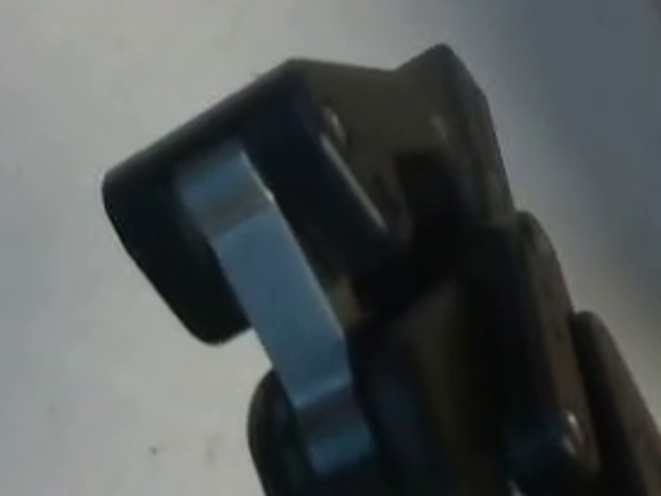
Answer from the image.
dist the surface at (441, 30) to the surface at (528, 108)? No need to be exact.
4 centimeters
What's the depth to the surface at (215, 365)? No need to be exact.
42 centimeters
distance camera the surface at (596, 254)
No need to be exact.
45 centimeters
For this image, is the surface at (530, 149) less than 100 centimeters away from the camera?
yes
camera to the surface at (441, 30) distance pls
No need to be exact.
41 centimeters
30 centimeters: is the surface at (528, 108) farther than that from the camera?
yes
Estimate how far from the lens the surface at (200, 375) is. No need to be exact.
42 centimeters
Camera-to-surface at (630, 93) range? No need to be exact.
44 centimeters
